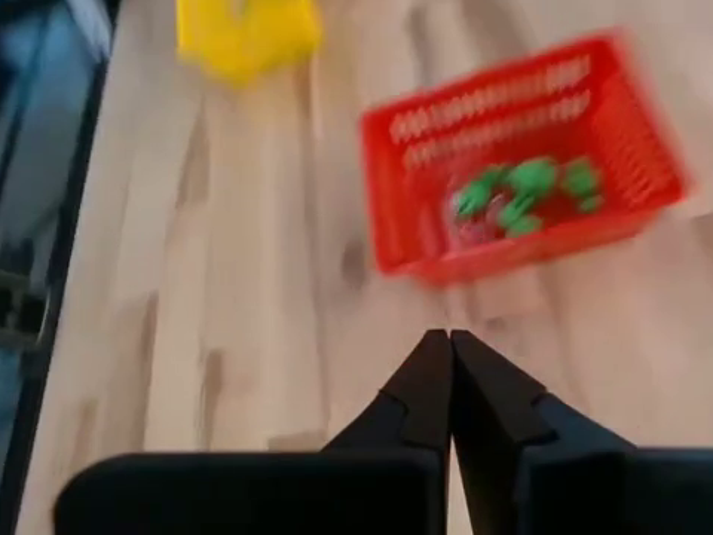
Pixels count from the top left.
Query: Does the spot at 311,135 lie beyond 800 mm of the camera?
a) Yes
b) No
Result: b)
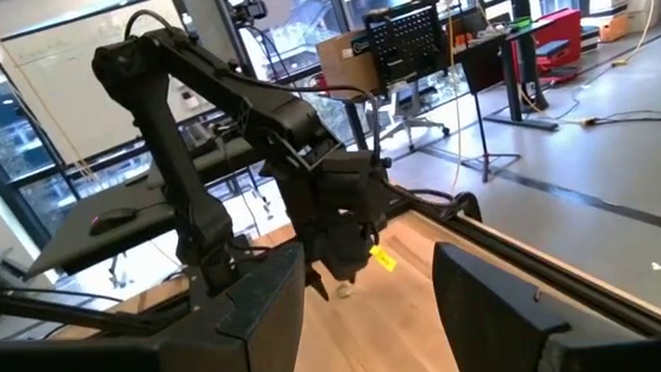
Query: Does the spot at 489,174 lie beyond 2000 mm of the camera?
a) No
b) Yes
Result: b)
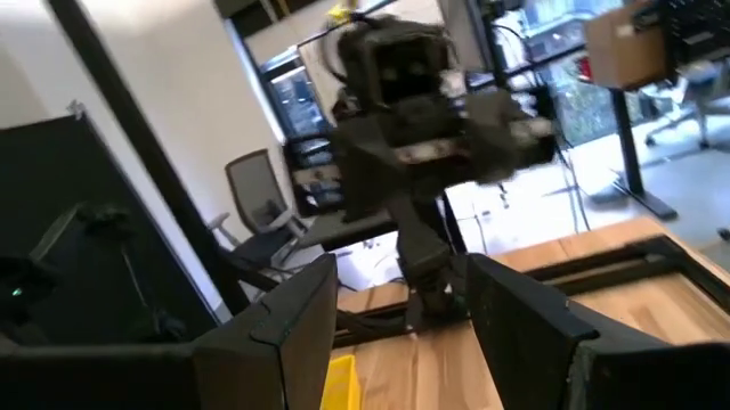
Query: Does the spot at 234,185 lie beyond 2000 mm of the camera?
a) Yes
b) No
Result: a)
